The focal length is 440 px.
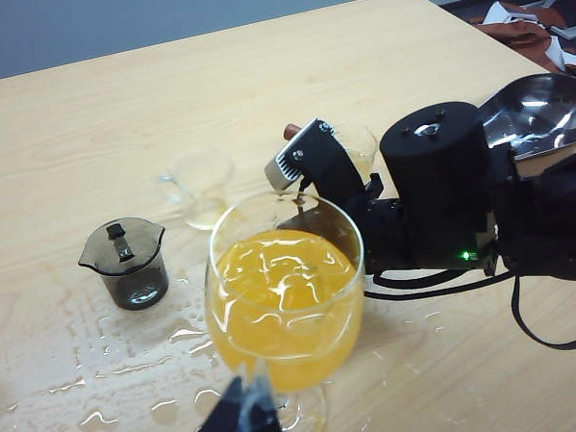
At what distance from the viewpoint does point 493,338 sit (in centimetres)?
37.4

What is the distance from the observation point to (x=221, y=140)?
1.771 ft

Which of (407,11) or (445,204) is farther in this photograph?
(407,11)

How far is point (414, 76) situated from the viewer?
2.142ft

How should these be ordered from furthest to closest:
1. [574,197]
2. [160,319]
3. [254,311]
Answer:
[160,319] → [574,197] → [254,311]

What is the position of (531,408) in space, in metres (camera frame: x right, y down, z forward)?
(0.187, 0.148, 0.336)

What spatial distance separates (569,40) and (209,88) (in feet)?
8.67

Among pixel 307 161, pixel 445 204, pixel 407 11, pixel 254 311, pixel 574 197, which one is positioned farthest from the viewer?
pixel 407 11

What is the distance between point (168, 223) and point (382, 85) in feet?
1.23

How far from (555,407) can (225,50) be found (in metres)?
0.62

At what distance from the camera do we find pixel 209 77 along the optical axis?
634 millimetres

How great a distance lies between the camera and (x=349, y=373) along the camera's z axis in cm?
34.9

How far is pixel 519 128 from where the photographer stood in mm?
553

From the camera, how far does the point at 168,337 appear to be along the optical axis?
0.36m

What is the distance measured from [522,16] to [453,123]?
9.042 ft

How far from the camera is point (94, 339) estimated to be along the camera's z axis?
362mm

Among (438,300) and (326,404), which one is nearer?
(326,404)

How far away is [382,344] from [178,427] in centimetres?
17.2

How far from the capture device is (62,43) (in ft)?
5.34

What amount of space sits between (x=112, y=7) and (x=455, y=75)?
4.723 ft

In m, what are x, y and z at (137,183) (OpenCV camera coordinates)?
(-0.167, -0.036, 0.485)

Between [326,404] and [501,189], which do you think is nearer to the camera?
[501,189]

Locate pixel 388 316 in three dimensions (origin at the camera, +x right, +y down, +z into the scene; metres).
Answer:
(0.089, 0.088, 0.385)
